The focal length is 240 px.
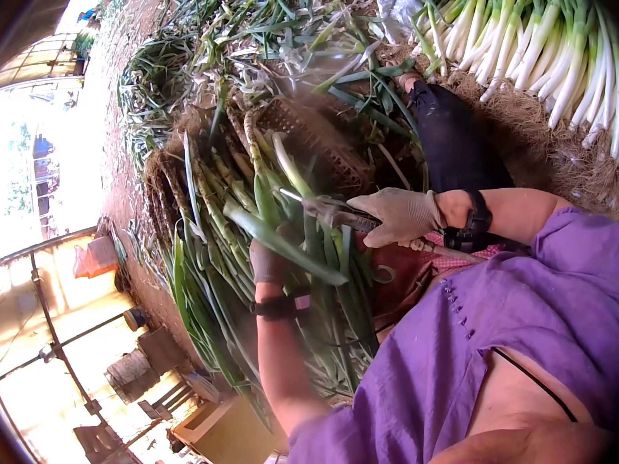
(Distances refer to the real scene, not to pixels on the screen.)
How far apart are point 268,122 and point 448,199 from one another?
628mm

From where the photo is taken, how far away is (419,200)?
281mm

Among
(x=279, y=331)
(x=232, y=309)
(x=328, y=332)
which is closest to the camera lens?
(x=279, y=331)

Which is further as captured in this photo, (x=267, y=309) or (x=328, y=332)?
(x=328, y=332)

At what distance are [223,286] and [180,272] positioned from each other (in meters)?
0.141

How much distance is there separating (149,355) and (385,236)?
2.884 meters

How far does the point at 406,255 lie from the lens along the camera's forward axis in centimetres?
43.8

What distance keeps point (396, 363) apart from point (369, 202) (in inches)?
8.66

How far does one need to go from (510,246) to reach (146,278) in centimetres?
294.8

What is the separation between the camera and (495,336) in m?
0.152

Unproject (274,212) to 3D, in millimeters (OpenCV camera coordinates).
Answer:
(-71, -39, 476)

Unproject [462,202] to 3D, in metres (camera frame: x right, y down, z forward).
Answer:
(0.192, -0.037, 0.255)

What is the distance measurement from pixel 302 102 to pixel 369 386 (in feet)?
3.208

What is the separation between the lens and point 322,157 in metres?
0.648

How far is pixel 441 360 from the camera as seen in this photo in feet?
0.613

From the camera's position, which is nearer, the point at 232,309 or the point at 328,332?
the point at 328,332

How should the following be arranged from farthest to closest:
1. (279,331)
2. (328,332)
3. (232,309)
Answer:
1. (232,309)
2. (328,332)
3. (279,331)

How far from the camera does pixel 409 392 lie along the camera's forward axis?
7.67 inches

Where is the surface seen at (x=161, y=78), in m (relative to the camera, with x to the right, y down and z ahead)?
(-1.177, -1.207, 1.314)

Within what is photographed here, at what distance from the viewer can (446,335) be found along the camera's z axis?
0.212 m

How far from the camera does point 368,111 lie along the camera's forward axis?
76.2 cm

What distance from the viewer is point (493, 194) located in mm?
244
